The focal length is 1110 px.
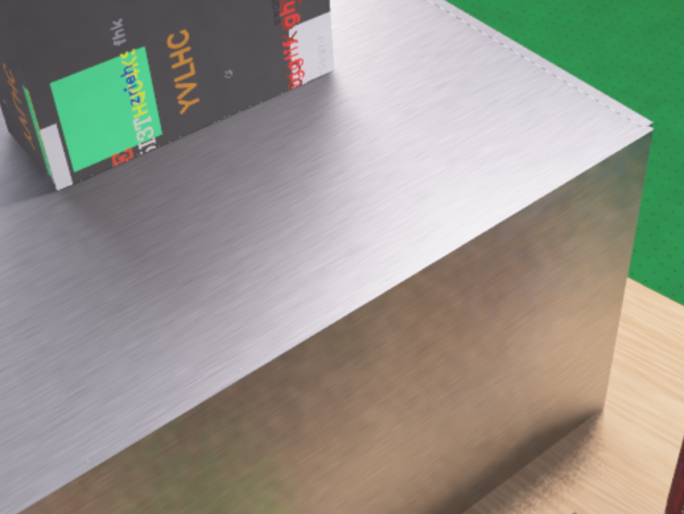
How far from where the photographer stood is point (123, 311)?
0.47 meters

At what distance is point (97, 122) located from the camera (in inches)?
20.69

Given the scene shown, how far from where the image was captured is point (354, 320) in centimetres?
47.3

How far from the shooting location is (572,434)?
686 mm

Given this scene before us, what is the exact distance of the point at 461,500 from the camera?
63.8cm

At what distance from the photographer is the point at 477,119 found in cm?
56.1

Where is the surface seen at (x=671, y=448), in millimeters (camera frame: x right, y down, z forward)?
(201, 117, 674)

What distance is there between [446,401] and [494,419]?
57 mm

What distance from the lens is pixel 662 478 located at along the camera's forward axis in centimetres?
65.9

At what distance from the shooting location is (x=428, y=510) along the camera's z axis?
61.8 cm

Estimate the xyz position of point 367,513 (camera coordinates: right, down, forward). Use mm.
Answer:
(13, 132, 575)

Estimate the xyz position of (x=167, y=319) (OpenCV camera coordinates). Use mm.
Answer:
(-74, 26, 471)

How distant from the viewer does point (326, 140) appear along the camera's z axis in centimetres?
55.4
